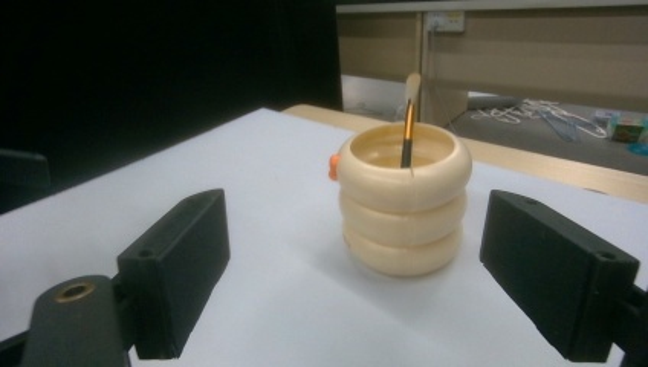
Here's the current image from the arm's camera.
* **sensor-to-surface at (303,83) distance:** 1.3 m
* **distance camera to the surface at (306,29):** 1.3 m
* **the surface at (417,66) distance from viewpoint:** 1.7 m
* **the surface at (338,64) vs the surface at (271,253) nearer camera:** The surface at (271,253)
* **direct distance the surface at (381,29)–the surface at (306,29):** 0.7 m
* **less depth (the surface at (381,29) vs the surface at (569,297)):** The surface at (569,297)
